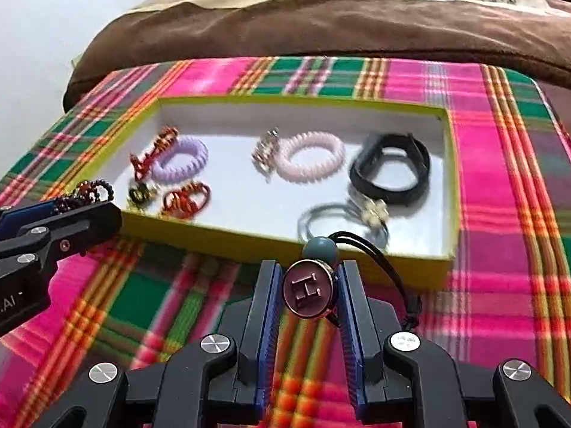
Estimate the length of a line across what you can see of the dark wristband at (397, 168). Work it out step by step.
Real span ~ 5.6 cm
Edges: (351, 165), (429, 171)
Apparent span = sqrt((429 - 351)**2 + (171 - 165)**2) = 78 px
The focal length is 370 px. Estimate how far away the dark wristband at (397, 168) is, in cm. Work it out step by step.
Depth = focal length * real span / apparent span = 370 * 5.6 / 78 = 26.6 cm
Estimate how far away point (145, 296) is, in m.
0.211
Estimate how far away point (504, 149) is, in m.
0.278
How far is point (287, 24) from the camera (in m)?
0.762
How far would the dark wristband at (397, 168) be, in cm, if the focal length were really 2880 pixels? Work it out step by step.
Depth = focal length * real span / apparent span = 2880 * 5.6 / 78 = 206.8 cm
